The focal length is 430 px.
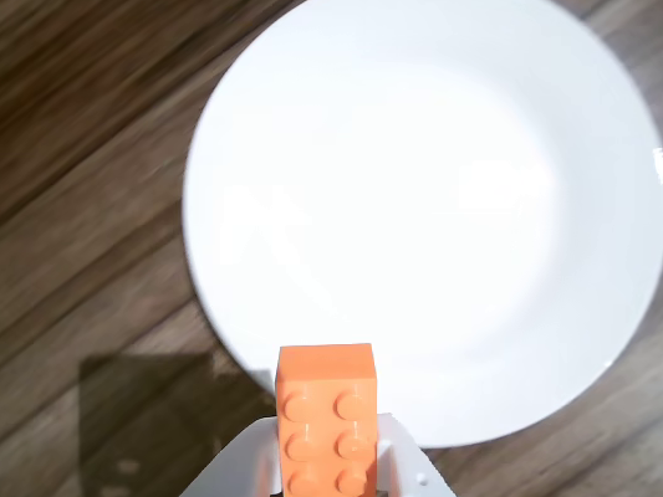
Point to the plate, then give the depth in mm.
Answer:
(452, 108), 188 mm

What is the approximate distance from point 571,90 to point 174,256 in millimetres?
182

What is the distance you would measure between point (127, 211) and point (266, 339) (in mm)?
96

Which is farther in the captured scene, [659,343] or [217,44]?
[217,44]

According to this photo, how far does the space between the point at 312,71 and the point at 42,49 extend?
0.474 feet

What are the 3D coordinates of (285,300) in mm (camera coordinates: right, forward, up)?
(-18, 171, -21)

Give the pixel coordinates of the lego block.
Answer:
(325, 433)

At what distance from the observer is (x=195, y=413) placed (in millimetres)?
183

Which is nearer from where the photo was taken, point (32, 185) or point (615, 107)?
point (615, 107)

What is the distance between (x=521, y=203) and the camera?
0.586 feet

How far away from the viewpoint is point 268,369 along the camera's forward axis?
159mm

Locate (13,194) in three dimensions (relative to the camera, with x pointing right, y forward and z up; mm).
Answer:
(-153, 205, 26)

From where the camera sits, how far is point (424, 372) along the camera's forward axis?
0.533 feet

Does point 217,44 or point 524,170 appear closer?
point 524,170

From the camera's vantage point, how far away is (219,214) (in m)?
0.171

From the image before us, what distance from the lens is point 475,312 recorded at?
171 millimetres

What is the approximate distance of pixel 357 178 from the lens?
18.5 centimetres

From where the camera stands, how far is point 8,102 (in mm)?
214

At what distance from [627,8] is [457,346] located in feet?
0.592
